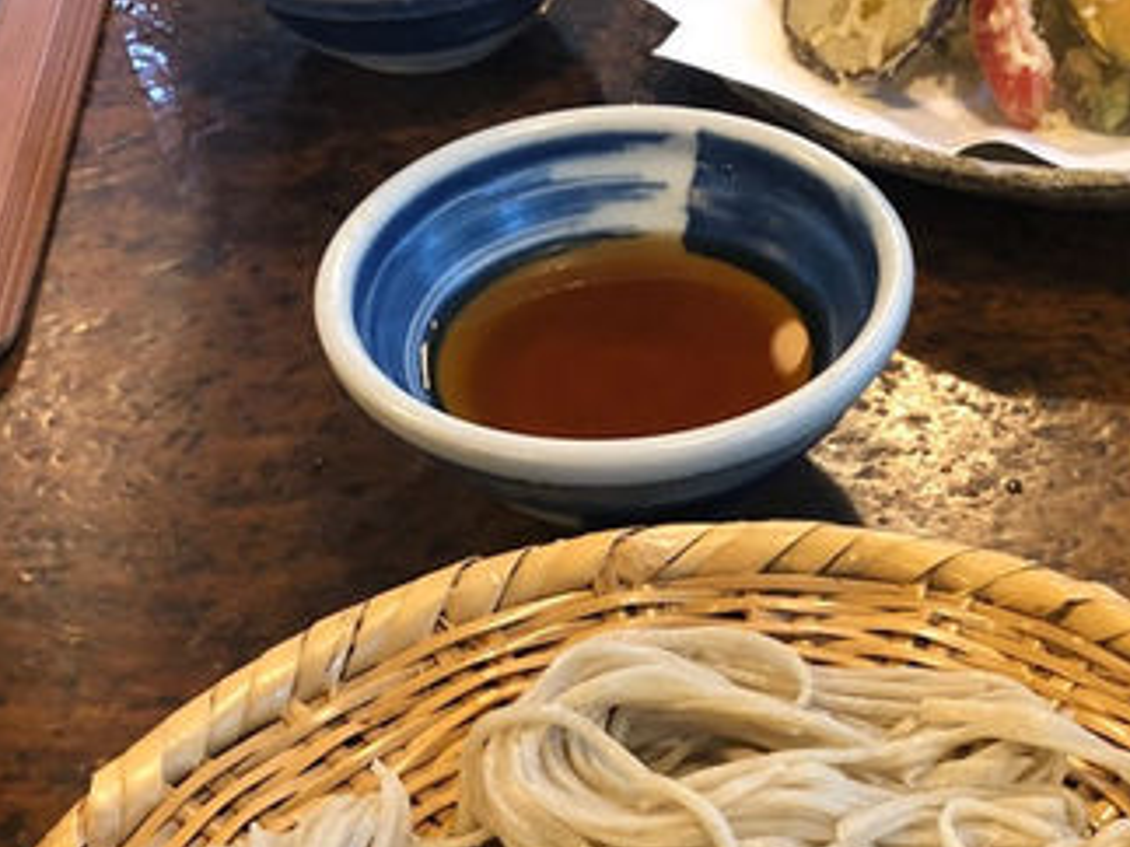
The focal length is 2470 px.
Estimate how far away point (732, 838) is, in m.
0.420
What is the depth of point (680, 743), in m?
0.446
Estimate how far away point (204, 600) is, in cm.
50.5
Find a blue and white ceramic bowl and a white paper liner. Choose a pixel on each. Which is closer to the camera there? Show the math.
Blue and white ceramic bowl: pixel (589, 204), depth ≈ 52.8 cm
White paper liner: pixel (960, 103), depth ≈ 59.4 cm
Compare the depths: 52.8 < 59.4
Closer to the camera: blue and white ceramic bowl
